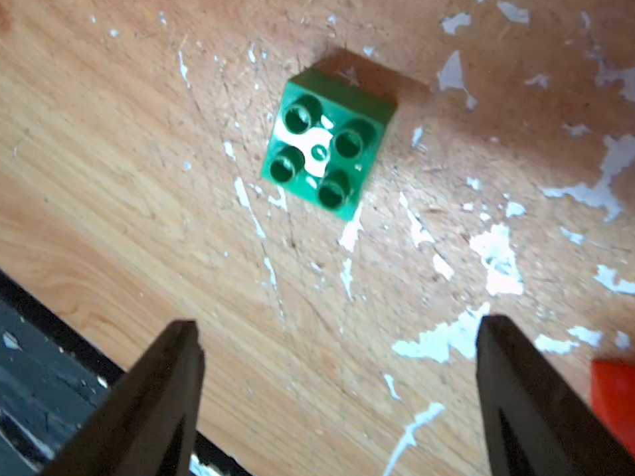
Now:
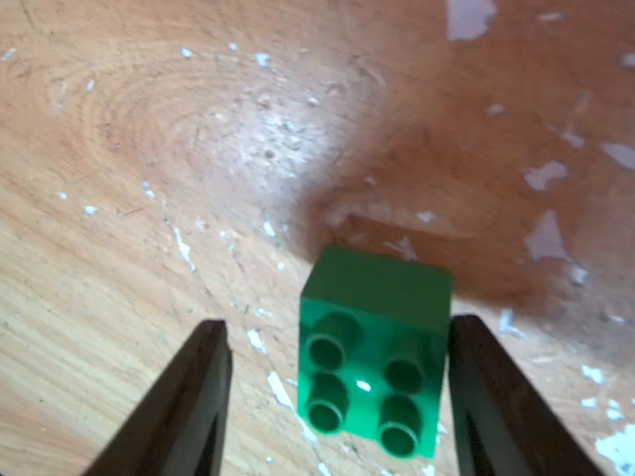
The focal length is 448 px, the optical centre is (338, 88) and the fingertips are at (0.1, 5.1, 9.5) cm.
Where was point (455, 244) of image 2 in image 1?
[387, 74]
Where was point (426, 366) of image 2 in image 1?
[365, 142]
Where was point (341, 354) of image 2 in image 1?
[307, 123]
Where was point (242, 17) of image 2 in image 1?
out of view
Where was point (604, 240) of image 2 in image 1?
[491, 76]
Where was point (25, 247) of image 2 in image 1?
[54, 62]
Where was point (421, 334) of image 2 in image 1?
[364, 123]
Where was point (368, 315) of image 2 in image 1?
[329, 102]
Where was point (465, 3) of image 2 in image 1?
out of view
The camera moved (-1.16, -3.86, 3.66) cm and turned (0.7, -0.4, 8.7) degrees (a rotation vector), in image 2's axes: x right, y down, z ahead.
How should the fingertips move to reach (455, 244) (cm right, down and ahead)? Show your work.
Match in image 1: (387, 74)
Lens distortion: small
With the camera's turn undone = (387, 74) rotated by (-0.7, 0.4, -8.7) degrees = (388, 72)
Shift in y = 72 − 244 = -172 px
Pixels from centre = 72 − 88 = -16 px
Depth = (focal length × move down − pixels from centre × move ahead) ÷ shift = (448 × (-3.86) − (-16) × 3.66) ÷ (-172) = (-1729.28 − (-58.56)) ÷ (-172) = -1670.72 ÷ (-172) = 9.7 cm
Right of the camera ≈ 2.5 cm
Down from the camera ≈ 3.2 cm
From the fingertips = (right, down, depth) − fingertips = (2.5, 3.2, 9.7) − (0.1, 5.1, 9.5) = (2.4, -1.9, 0.2) cm
Between the fingers? maybe
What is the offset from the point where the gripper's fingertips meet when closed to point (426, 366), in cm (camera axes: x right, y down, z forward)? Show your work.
Match in image 1: (365, 142)
Lens distortion: small
With the camera's turn undone = (365, 142) rotated by (-0.7, 0.4, -8.7) degrees = (376, 143)
Shift in y = 143 − 366 = -223 px
Pixels from centre = 143 − 88 = 55 px
Depth = (focal length × move down − pixels from centre × move ahead) ÷ shift = (448 × (-3.86) − 55 × 3.66) ÷ (-223) = (-1729.28 − 201.3) ÷ (-223) = -1930.58 ÷ (-223) = 8.7 cm
Right of the camera ≈ 1.7 cm
Down from the camera ≈ 5.0 cm
From the fingertips = (right, down, depth) − fingertips = (1.7, 5.0, 8.7) − (0.1, 5.1, 9.5) = (1.6, -0.1, -0.8) cm
Between the fingers? yes
